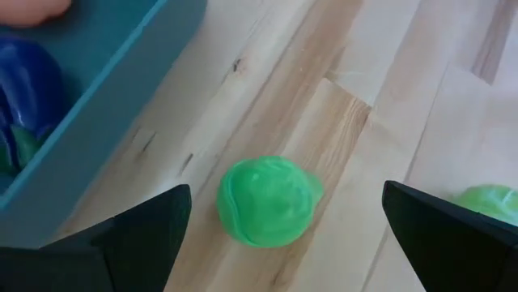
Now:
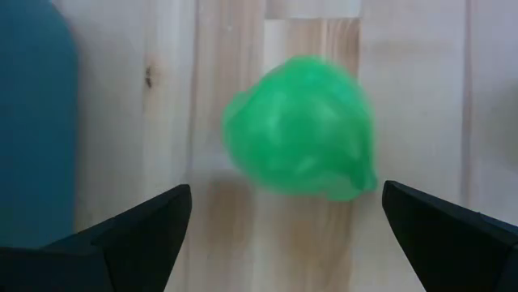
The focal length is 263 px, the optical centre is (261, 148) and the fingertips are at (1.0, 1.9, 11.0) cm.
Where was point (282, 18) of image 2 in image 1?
[332, 81]
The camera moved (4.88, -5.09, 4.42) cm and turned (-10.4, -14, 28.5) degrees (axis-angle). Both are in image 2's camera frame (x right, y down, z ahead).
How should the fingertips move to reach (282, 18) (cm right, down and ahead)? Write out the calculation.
In image 1: (332, 81)
Lens distortion: small
Corrected for the turn = (332, 81) rotated by (10.4, 14, -28.5) degrees = (351, -28)
Disparity in x = 351 − 282 = 69 px
Pixels from centre = 351 − 261 = 90 px
Depth = (focal length × move right − pixels from centre × move ahead) / disparity = (263 × 4.88 − 90 × 4.42) / 69 = (1283.44 − 397.8) / 69 = 885.64 / 69 = 12.8 cm
Right of the camera = (x − centre x) × depth / focal length = (282 − 261) × 12.8 / 263 = 1.0 cm
Down from the camera = (y − centre y) × depth / focal length = (18 − 148) × 12.8 / 263 = -6.3 cm
From the fingertips = (right, down, depth) − fingertips = (1.0, -6.3, 12.8) − (1.0, 1.9, 11.0) = (0.0, -8.2, 1.8) cm
Between the fingers? no
